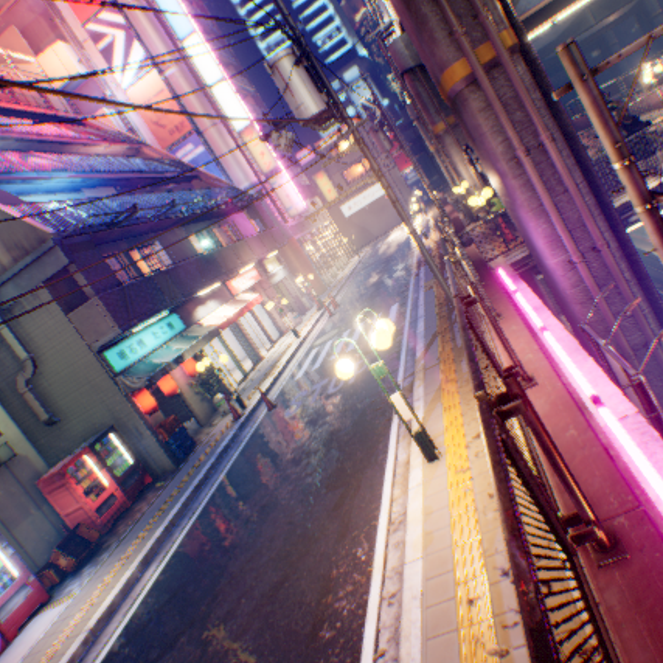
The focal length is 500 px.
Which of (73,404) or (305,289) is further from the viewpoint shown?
(305,289)

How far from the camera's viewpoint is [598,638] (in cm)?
242

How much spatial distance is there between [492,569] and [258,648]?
10.4ft

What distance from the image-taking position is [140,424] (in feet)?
49.4

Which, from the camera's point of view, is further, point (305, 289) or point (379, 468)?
point (305, 289)

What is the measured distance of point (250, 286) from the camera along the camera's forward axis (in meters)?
27.0

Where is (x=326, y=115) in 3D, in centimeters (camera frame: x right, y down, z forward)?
(-10, -578, 1299)

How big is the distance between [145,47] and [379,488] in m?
34.4

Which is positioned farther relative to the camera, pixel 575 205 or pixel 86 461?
pixel 86 461

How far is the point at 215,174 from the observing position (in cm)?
3302

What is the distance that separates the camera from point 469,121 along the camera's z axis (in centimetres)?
1052

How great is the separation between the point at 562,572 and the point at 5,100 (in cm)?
3166

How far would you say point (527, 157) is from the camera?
9.90 meters

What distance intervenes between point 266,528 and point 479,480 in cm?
430

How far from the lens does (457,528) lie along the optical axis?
18.6 ft

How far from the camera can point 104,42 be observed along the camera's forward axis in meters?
31.7

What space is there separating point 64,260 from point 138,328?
2942mm

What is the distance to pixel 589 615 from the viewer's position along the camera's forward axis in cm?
269

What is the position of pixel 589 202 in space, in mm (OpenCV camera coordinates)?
(5537, -2773, 10287)

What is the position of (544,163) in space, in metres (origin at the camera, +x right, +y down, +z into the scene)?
(4.54, -3.58, 10.21)

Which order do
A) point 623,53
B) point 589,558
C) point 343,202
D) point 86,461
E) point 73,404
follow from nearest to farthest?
1. point 589,558
2. point 623,53
3. point 86,461
4. point 73,404
5. point 343,202

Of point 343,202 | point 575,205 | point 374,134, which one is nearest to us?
point 575,205

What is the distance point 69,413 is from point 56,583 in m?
4.94
